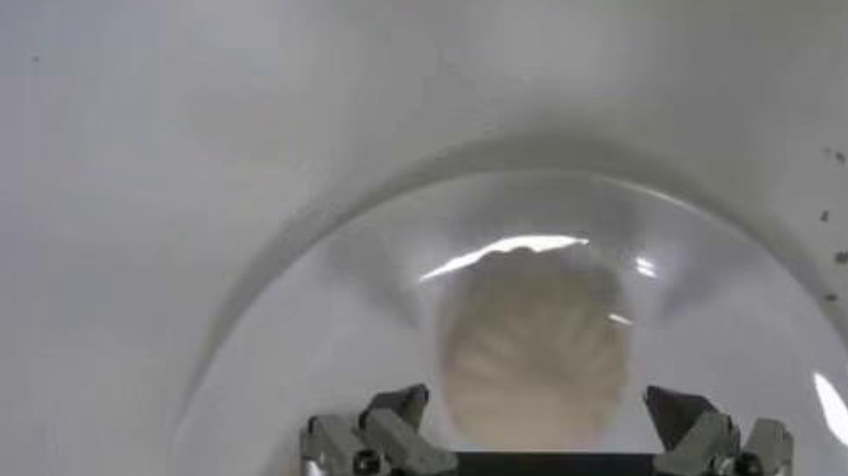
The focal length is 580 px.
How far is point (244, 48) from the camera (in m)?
0.26
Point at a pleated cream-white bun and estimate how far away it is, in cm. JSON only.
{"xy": [535, 349], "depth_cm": 25.8}
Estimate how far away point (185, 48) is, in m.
0.25
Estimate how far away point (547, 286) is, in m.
0.26
